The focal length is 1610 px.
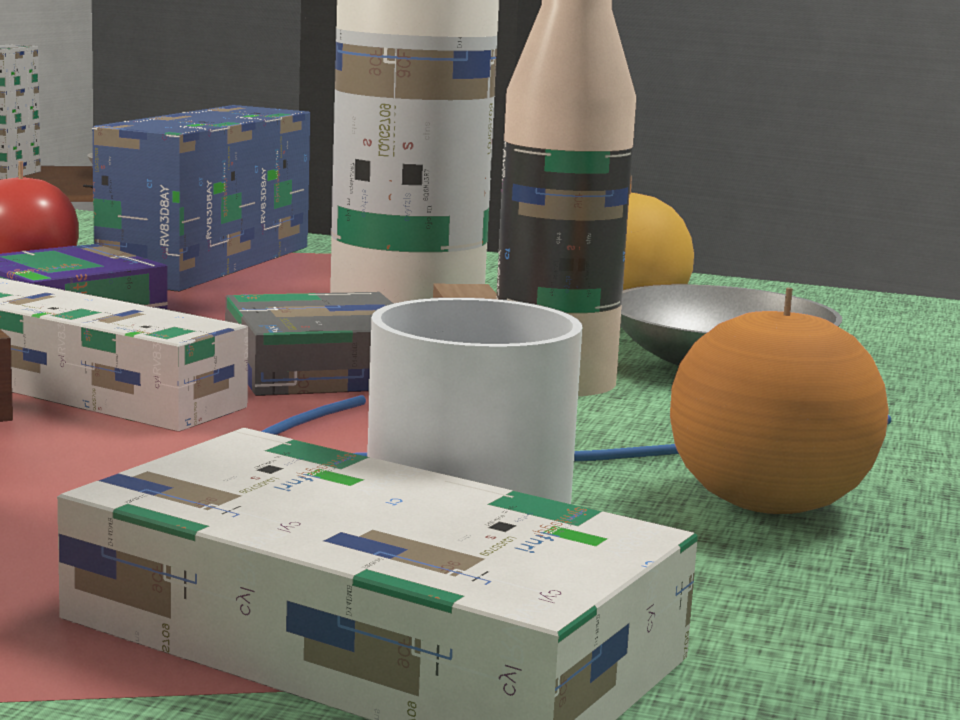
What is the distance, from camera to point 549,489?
20.87 inches

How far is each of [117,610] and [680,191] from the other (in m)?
2.950

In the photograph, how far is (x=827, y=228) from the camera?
126.00 inches

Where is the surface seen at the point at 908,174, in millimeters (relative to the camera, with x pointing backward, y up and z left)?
(-3099, 357, -825)

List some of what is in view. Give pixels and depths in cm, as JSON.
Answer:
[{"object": "mug", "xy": [477, 391], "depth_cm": 50.9}]

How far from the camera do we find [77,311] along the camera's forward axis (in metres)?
0.709

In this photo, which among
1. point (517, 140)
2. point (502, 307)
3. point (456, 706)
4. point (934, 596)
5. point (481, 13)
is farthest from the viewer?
point (481, 13)

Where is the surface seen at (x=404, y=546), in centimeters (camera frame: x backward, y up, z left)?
(-44.6, -5.2, 2.1)

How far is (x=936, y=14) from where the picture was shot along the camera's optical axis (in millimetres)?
3015

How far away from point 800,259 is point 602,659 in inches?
114.17

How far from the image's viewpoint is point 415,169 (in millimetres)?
858

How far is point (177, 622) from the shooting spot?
1.506ft

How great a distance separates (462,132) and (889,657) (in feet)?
1.484

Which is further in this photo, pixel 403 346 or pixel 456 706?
pixel 403 346

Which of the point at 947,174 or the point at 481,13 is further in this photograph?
the point at 947,174

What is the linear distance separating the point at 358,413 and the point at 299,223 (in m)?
0.380

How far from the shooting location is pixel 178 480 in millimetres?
491

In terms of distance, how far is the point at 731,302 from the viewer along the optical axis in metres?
0.878
